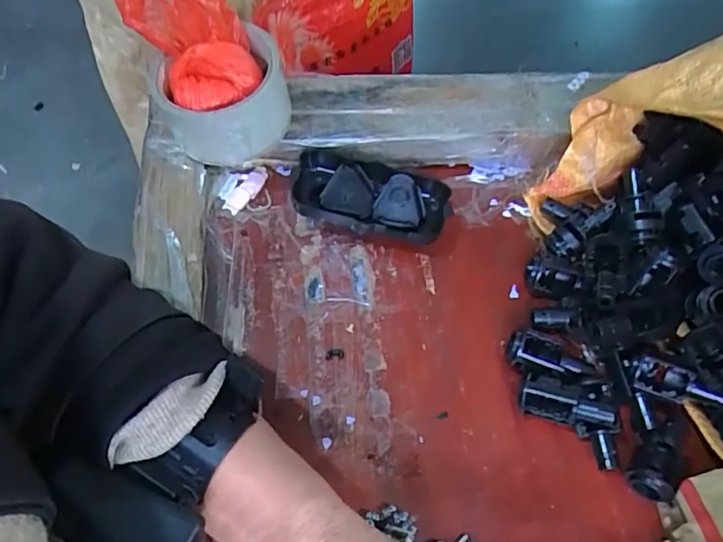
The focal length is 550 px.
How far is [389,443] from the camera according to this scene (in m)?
0.330

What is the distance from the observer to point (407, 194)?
398mm

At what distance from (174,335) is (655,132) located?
346mm

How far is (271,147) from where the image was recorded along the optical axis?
39.7cm

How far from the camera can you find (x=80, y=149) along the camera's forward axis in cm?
141.8

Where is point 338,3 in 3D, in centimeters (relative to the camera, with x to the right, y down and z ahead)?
(-2.9, -34.0, 69.6)

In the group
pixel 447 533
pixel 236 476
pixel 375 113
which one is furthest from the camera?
pixel 375 113

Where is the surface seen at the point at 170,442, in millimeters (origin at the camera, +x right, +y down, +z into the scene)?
(-83, 75, 239)

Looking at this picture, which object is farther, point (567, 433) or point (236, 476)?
point (567, 433)

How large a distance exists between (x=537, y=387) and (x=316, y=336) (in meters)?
0.140

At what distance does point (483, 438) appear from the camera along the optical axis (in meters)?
0.335

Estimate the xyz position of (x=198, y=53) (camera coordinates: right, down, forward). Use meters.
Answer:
(-0.106, -0.141, 0.355)

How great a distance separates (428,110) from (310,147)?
98 millimetres

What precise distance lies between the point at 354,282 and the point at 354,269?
10 mm

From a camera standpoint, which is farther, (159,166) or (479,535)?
(159,166)

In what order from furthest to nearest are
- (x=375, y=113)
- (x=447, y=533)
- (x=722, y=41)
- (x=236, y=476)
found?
(x=375, y=113) > (x=722, y=41) > (x=447, y=533) > (x=236, y=476)

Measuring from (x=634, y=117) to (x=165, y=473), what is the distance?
14.96 inches

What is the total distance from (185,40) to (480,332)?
276 millimetres

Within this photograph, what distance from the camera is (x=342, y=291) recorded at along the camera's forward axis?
0.375 m

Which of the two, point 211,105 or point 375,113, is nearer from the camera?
point 211,105

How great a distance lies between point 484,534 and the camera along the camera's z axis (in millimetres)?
308

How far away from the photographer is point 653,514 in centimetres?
32.2

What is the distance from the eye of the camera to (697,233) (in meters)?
0.367
